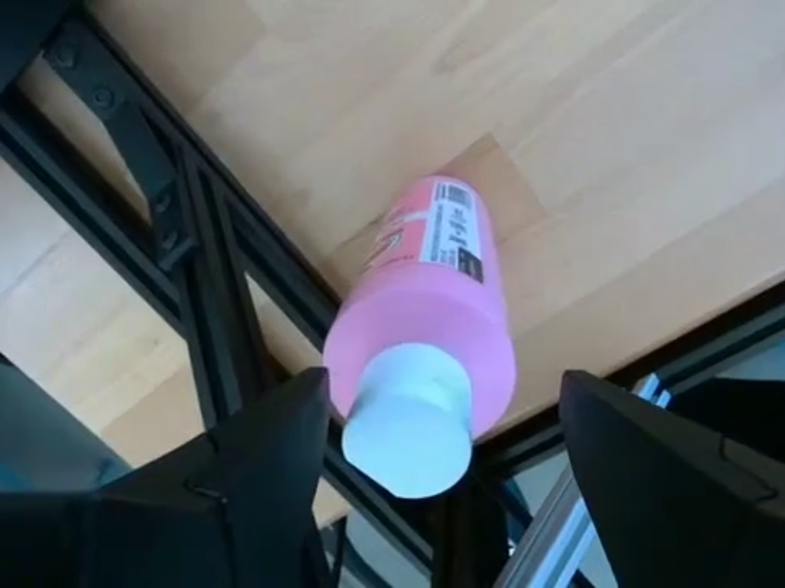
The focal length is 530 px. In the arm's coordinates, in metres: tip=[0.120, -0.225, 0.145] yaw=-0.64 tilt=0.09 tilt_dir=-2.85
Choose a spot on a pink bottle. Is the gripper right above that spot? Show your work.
Pink bottle: pixel (424, 327)
Spot straight below the gripper: (443, 391)
Error right in the picture ≈ -0.004 m
Error up in the picture ≈ 0.004 m
Picture right, in the arm's axes = (cos(yaw), sin(yaw)) = (cos(-0.64), sin(-0.64)) = (0.802, -0.597)
Picture up, in the arm's axes = (-sin(yaw), cos(yaw)) = (0.597, 0.802)
Move = error right × picture right + error up × picture up = -0.004 × (0.802, -0.597) + 0.004 × (0.597, 0.802) = (-0.001, 0.006) m
Target = tip + move = (0.120, -0.225) + (-0.001, 0.006) = (0.119, -0.219) m
Length of the move = √((-0.001)² + 0.006²) = 0.006 m
Lined up (within 0.02 m)? 0.006 < 0.02, so yes
